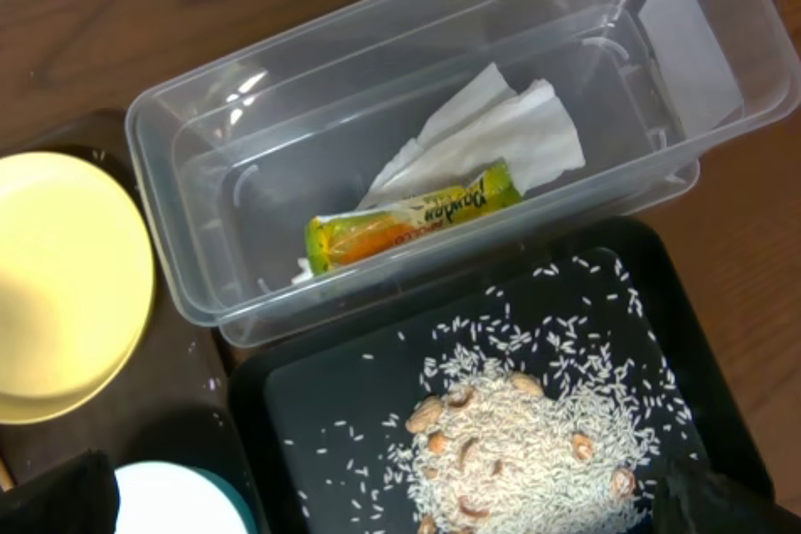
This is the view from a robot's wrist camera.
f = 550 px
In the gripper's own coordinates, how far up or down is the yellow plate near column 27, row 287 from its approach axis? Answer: 8 centimeters down
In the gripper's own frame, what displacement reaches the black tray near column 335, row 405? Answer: 3 centimeters to the left / 14 centimeters down / 22 centimeters forward
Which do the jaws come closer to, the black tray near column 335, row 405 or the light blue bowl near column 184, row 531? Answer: the black tray
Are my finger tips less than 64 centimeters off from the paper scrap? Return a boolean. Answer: true
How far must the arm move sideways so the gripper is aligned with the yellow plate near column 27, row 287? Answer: 25 centimeters to the left
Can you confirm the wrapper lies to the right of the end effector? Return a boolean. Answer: true
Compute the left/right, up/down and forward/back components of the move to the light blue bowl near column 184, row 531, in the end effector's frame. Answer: 13 centimeters to the left / 21 centimeters down / 18 centimeters forward
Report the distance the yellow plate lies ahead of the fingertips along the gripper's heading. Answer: 28 centimeters
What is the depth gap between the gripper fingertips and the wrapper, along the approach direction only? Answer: 25 centimeters
